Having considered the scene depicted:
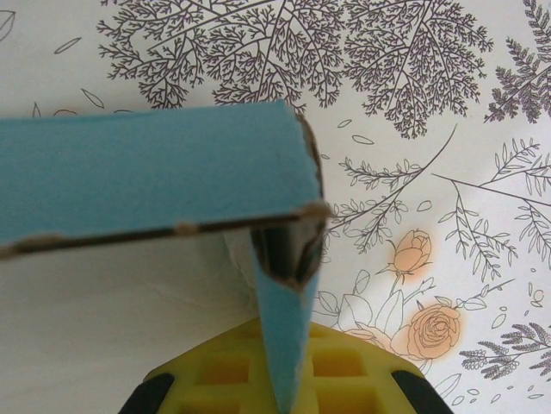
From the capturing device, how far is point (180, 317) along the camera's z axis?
125mm

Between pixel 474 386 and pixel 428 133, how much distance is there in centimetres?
12.2

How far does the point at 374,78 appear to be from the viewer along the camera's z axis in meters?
0.126

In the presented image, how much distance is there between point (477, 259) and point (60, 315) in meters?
0.168

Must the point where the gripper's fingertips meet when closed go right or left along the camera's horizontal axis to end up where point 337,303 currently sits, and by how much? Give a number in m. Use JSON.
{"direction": "right", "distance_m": 0.023}

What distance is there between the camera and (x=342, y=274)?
5.33 inches

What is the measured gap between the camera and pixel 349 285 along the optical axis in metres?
0.137

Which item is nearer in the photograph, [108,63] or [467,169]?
[108,63]

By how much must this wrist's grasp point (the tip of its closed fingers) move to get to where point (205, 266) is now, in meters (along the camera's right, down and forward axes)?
(-0.028, -0.014, 0.030)

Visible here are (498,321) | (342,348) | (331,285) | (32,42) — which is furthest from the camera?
(498,321)

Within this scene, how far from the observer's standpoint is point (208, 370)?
0.224 ft

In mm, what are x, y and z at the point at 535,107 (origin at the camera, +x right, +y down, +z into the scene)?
(111, -43, 143)

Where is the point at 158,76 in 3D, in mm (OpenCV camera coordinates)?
(-40, -43, 111)

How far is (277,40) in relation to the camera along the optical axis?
0.384ft

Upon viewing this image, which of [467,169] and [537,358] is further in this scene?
[537,358]

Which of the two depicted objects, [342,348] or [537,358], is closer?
[342,348]

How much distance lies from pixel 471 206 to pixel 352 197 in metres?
0.055

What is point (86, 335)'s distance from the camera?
0.392ft

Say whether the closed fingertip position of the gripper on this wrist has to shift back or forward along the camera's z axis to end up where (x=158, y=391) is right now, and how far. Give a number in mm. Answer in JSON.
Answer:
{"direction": "back", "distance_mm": 35}

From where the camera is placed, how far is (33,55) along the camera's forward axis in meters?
0.103

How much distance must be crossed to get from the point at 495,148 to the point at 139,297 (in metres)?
0.155

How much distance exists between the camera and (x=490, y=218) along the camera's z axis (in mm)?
146

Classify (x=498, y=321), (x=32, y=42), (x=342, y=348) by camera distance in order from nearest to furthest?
1. (x=342, y=348)
2. (x=32, y=42)
3. (x=498, y=321)

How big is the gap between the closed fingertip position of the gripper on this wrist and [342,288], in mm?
50

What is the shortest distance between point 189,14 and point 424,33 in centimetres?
8.7

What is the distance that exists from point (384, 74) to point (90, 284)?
0.131m

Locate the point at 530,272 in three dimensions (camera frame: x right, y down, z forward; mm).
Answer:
(118, 31, 156)
